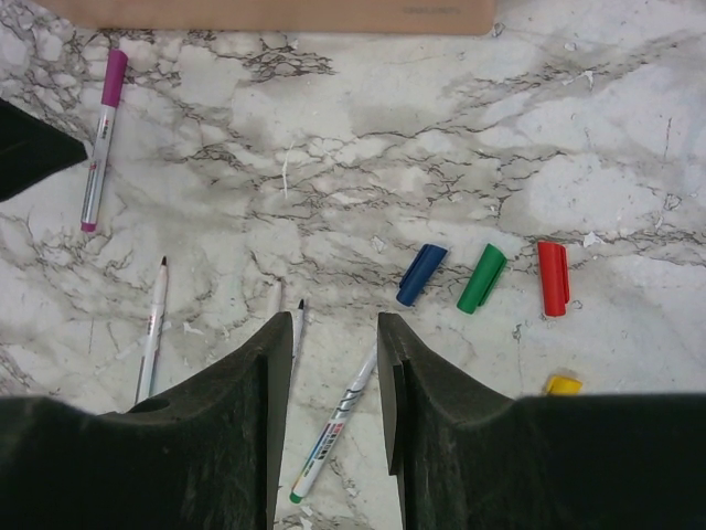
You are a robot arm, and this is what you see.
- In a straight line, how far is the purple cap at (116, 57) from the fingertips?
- roughly 30.7cm
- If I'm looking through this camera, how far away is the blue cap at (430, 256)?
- roughly 25.8cm
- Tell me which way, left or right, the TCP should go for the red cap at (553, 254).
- right
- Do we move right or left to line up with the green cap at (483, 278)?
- right
